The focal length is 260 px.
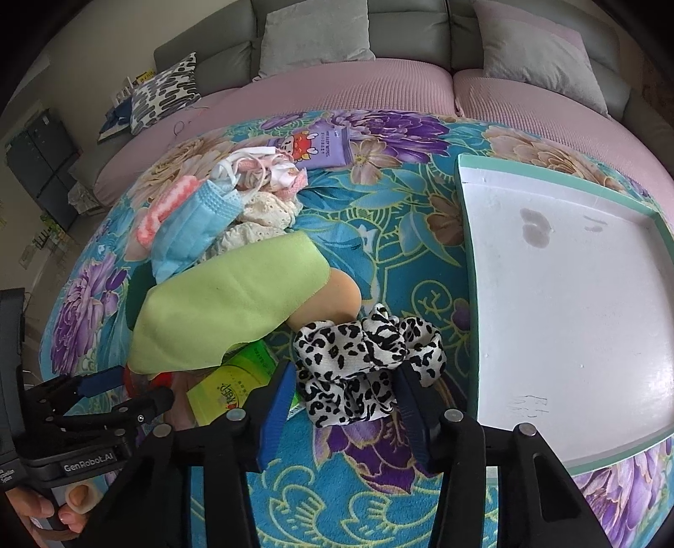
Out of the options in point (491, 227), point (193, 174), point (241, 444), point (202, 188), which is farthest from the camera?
point (193, 174)

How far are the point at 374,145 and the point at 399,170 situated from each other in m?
0.061

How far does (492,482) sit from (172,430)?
15.5 centimetres

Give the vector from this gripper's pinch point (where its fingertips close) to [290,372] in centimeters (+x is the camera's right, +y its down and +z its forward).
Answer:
(-2.4, -0.4, -2.0)

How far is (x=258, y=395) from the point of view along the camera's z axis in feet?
0.288

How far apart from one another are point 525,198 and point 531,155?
0.345ft

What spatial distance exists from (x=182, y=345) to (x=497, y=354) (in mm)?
193

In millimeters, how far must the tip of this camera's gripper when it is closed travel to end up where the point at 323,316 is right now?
38

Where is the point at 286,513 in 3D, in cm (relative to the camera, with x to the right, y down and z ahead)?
(-3.2, 12.6, 11.0)

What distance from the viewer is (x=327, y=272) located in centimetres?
16.2

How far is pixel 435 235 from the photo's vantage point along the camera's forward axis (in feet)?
0.592

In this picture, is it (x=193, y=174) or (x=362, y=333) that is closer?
(x=362, y=333)

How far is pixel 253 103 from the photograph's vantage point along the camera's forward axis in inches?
17.72

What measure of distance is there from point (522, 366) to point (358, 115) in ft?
1.181

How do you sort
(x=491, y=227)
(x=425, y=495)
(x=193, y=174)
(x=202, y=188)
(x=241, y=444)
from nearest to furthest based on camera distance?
(x=241, y=444) < (x=425, y=495) < (x=202, y=188) < (x=491, y=227) < (x=193, y=174)

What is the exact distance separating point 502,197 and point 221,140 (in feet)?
1.394

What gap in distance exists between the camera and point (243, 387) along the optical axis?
131 millimetres

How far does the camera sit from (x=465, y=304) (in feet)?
0.501

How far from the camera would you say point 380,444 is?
0.126m

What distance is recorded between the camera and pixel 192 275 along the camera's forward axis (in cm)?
14.5

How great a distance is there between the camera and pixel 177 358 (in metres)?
0.138

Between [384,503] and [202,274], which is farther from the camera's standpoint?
[202,274]

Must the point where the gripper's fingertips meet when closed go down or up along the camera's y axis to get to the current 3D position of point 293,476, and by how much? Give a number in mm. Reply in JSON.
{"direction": "down", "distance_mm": 67}

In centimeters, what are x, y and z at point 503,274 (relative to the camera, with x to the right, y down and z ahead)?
(11.1, -1.6, 15.4)

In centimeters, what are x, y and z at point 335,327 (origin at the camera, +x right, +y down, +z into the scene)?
(-0.3, 1.4, 12.1)

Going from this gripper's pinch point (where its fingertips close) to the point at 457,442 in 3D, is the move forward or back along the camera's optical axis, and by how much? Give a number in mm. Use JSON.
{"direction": "back", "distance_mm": 67}
